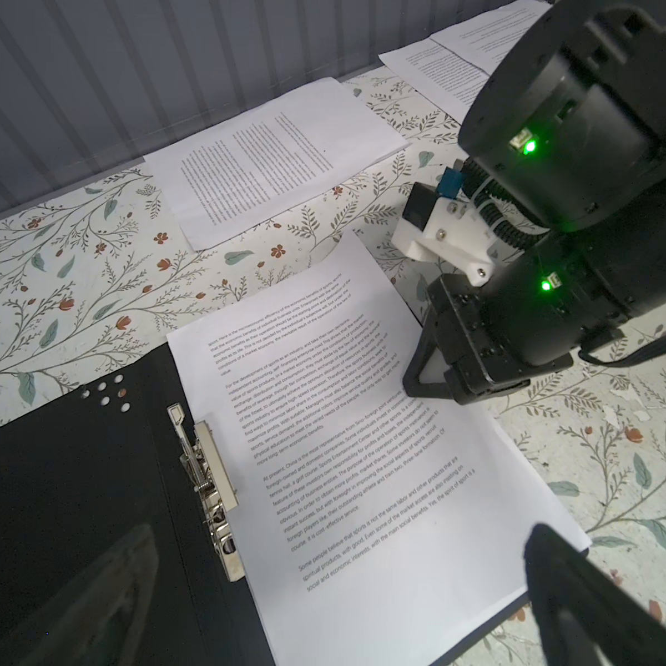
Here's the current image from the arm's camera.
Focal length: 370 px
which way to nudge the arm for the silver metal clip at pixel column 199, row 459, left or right left
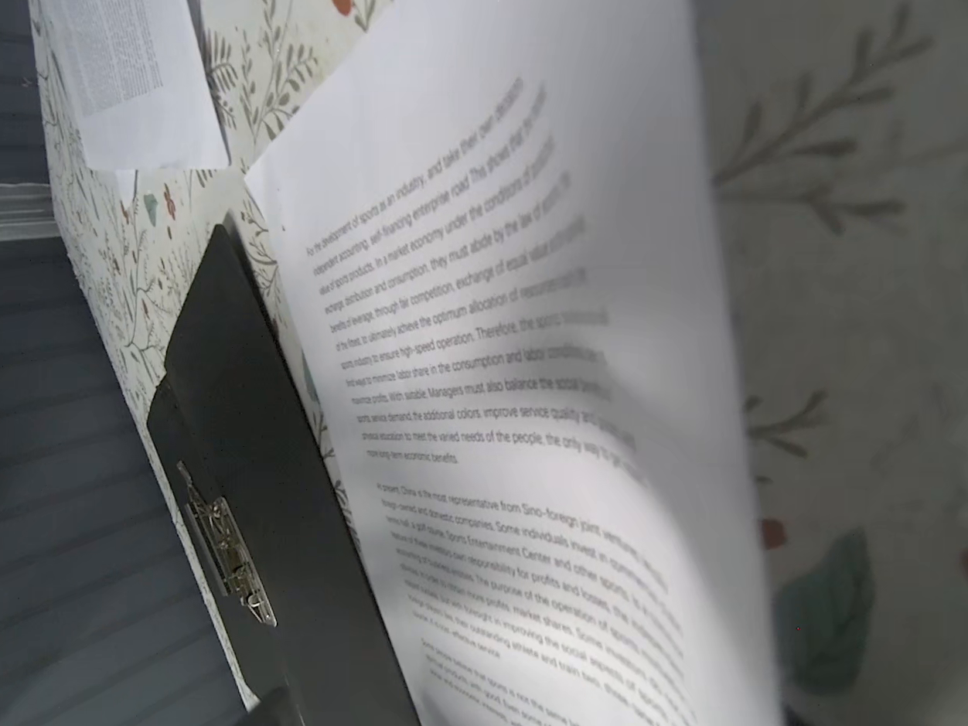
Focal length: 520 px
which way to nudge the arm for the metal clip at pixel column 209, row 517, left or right left
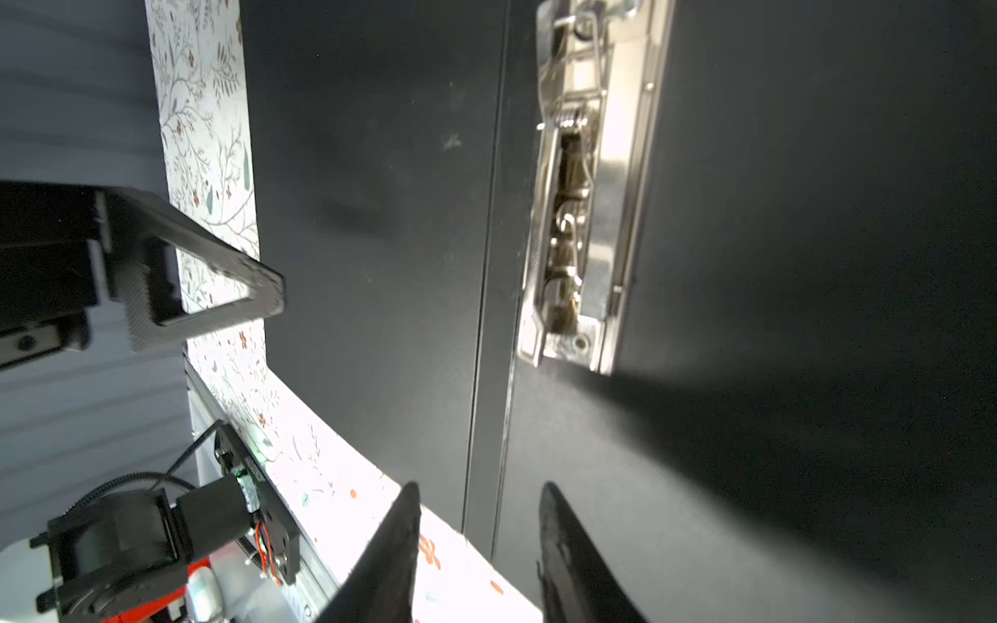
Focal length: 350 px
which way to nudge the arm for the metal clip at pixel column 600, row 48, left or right right
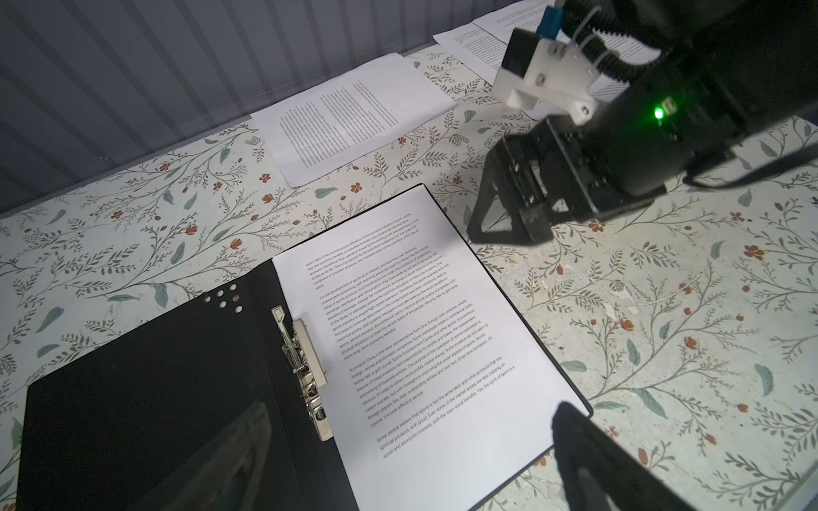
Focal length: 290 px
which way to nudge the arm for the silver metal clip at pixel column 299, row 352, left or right left
